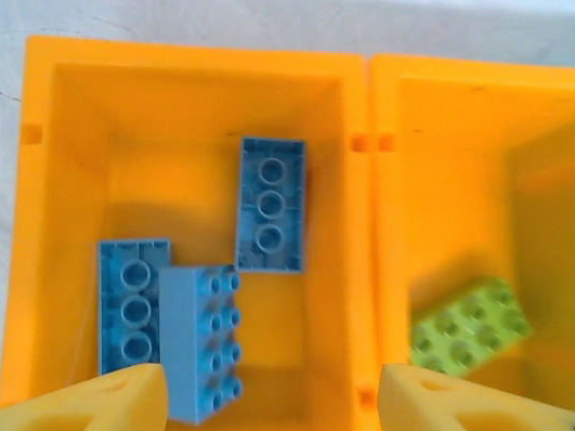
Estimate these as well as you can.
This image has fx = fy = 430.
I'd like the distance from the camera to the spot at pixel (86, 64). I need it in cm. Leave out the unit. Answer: 14.5
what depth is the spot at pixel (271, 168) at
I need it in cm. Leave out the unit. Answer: 20.2
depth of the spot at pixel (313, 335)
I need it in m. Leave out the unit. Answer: 0.192
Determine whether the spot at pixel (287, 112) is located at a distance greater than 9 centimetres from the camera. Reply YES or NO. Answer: YES.
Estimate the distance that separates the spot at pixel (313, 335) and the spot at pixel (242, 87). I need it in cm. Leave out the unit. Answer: 11.1
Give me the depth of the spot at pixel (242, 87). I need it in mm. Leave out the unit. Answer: 167
